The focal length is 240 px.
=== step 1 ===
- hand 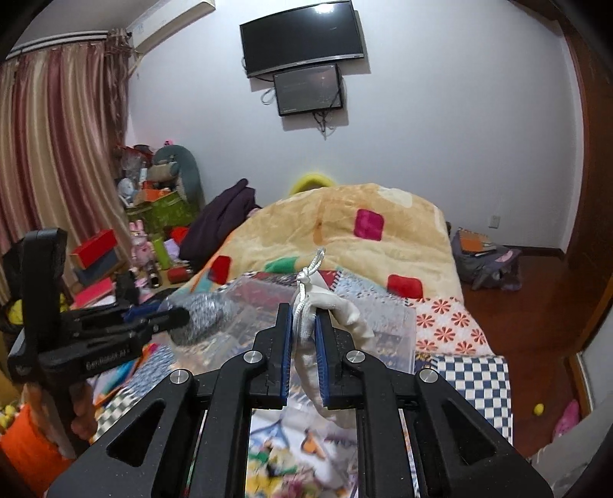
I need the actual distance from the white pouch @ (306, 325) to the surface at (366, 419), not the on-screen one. 6.2 centimeters
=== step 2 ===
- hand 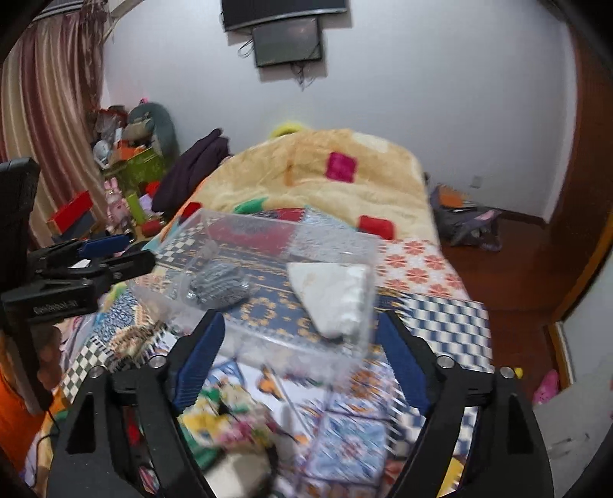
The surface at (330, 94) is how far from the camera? 115.6 centimeters
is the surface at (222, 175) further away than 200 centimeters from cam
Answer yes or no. no
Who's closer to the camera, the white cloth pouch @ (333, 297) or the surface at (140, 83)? the white cloth pouch @ (333, 297)
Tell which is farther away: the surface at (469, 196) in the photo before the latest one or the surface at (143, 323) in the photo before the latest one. the surface at (469, 196) in the photo before the latest one
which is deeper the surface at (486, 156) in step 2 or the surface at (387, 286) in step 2 the surface at (486, 156) in step 2
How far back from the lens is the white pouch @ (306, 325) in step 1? 10.9 centimeters
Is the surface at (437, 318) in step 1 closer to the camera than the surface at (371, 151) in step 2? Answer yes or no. yes
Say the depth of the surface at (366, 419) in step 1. 5.0 centimeters
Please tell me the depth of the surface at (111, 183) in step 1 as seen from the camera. 138.9 centimeters
